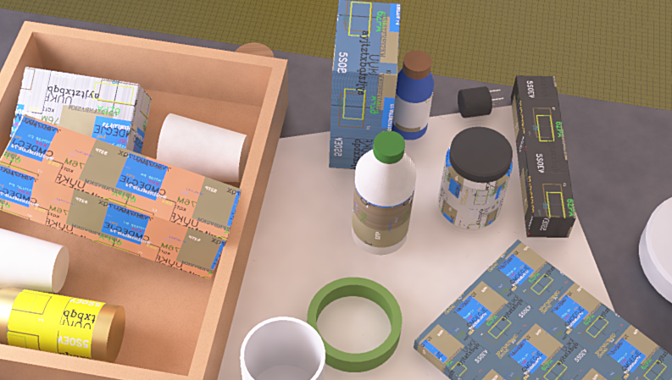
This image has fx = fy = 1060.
the cup @ (203, 149) depth	1100 millimetres.
est. distance the box @ (114, 196) to the cup @ (203, 149)	131 millimetres.
estimated 3D distance, the spot at pixel (176, 47) to the spot at pixel (150, 323)	312 millimetres.
farther of the spot at pixel (172, 23) and the box @ (114, 196)	The spot at pixel (172, 23).
